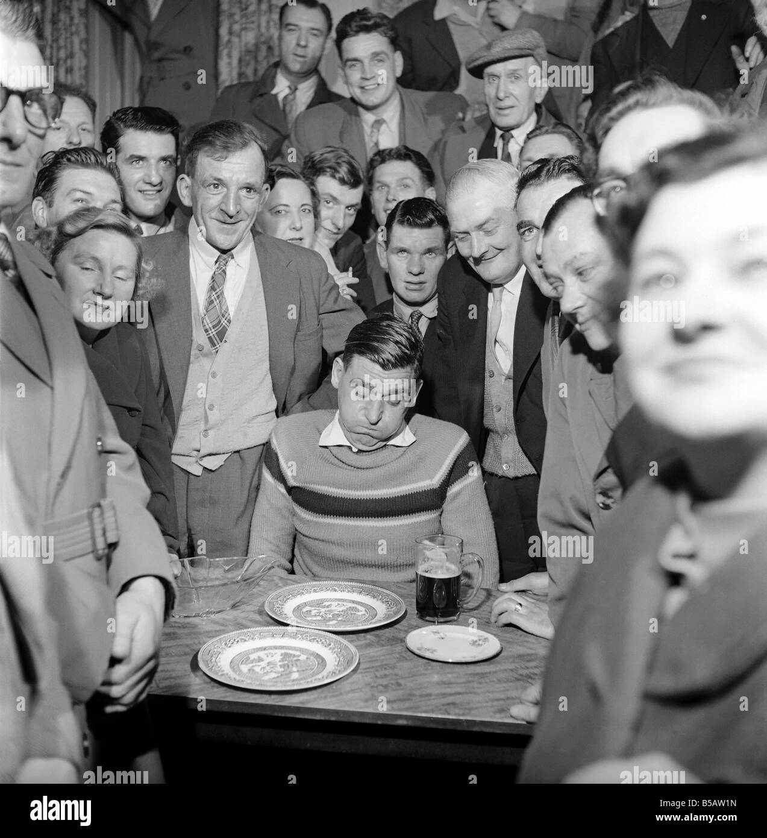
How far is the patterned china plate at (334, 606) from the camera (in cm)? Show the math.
Edges: (263, 607), (406, 607)
Actual size ≈ 31.8 cm
Apparent size = 406 - 263 = 143 px
Focal length ≈ 850 px
Distance = focal length * actual size / apparent size = 850 * 31.8 / 143 = 189.0 cm
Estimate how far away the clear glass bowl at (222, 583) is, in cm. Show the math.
Edges: (181, 568), (273, 567)
Actual size ≈ 20.3 cm
Apparent size = sqrt((273 - 181)^2 + (568 - 567)^2) = 92 px
Distance = focal length * actual size / apparent size = 850 * 20.3 / 92 = 187.6 cm
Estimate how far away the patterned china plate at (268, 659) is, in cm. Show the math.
Edges: (197, 659), (359, 659)
Actual size ≈ 31.4 cm
Apparent size = 359 - 197 = 162 px
Distance = focal length * actual size / apparent size = 850 * 31.4 / 162 = 164.8 cm
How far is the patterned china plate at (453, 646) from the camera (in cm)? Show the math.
Edges: (405, 642), (502, 648)
Actual size ≈ 19.5 cm
Apparent size = sqrt((502 - 405)^2 + (648 - 642)^2) = 97 px
Distance = focal length * actual size / apparent size = 850 * 19.5 / 97 = 170.9 cm
